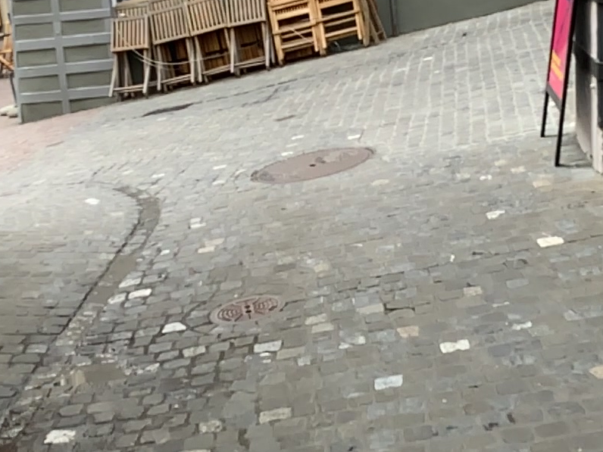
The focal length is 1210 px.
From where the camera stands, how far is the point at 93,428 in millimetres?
3938

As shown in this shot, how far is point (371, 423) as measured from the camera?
11.8 ft

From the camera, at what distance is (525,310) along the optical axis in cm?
422

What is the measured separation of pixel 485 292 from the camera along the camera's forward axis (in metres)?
4.46

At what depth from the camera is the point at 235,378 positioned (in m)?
4.16
